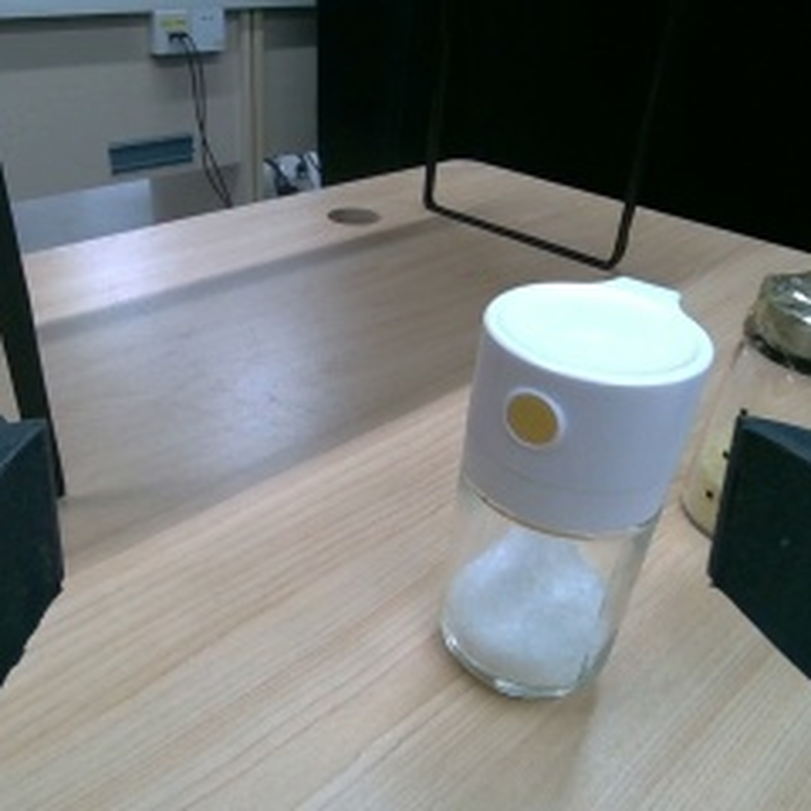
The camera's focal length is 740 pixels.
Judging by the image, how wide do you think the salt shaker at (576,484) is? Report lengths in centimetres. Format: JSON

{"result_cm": 7}

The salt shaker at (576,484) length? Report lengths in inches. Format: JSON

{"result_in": 6}

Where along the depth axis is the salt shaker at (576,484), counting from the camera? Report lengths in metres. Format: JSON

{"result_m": 0.23}

